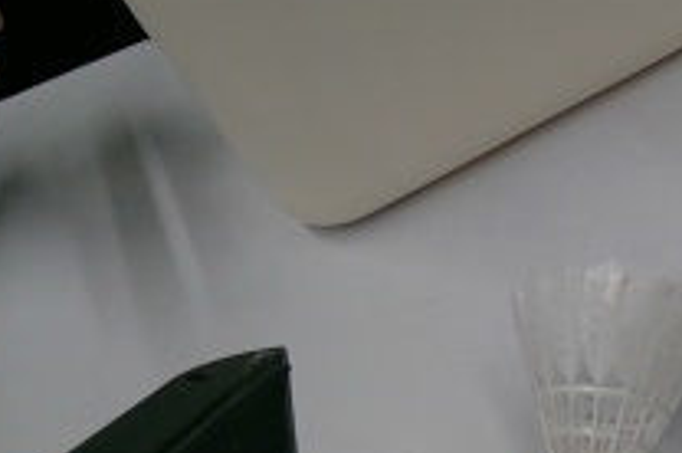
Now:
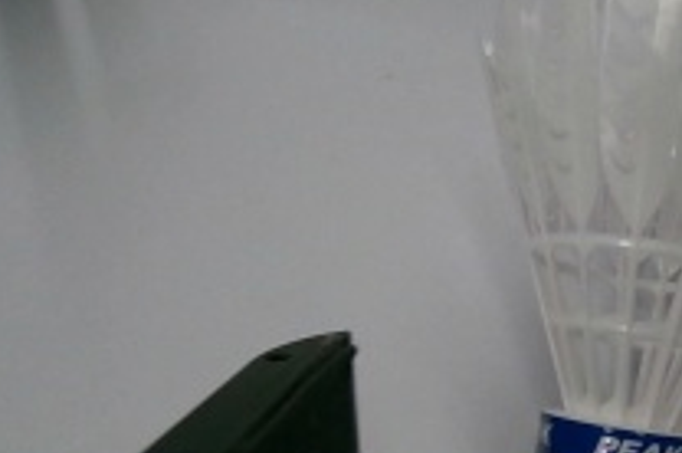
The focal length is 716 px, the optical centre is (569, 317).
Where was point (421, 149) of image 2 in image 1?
[451, 347]
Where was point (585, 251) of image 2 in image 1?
[571, 394]
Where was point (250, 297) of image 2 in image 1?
[332, 438]
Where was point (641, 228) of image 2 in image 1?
[600, 382]
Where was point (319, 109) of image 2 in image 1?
[378, 320]
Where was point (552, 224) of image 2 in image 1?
[553, 381]
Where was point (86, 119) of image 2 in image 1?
[197, 321]
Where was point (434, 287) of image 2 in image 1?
[463, 430]
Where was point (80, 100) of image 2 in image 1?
[191, 307]
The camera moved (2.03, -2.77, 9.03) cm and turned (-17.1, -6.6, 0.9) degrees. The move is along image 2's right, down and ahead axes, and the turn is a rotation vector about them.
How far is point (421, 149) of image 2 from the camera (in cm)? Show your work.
Same point in image 1: (451, 347)
Lens distortion: small
Corrected for the turn = (451, 347) rotated by (17.1, 6.6, -0.9) degrees = (531, 131)
Shift in x = 531 - 421 = 110 px
Pixels from centre = 531 - 569 = -38 px
Depth = (focal length * move right - pixels from centre * move ahead) / shift = (716 * 2.03 - (-38) * 9.03) / 110 = (1453.48 - (-343.14)) / 110 = 1796.62 / 110 = 16.3 cm
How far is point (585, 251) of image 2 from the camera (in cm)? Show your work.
Same point in image 1: (571, 394)
Lens distortion: small
Corrected for the turn = (571, 394) rotated by (17.1, 6.6, -0.9) degrees = (655, 177)
Shift in y = 177 - 251 = -74 px
Pixels from centre = 177 - 317 = -140 px
Depth = (focal length * move down - pixels from centre * move ahead) / shift = (716 * (-2.77) - (-140) * 9.03) / (-74) = (-1983.32 - (-1264.2)) / (-74) = -719.12 / (-74) = 9.7 cm
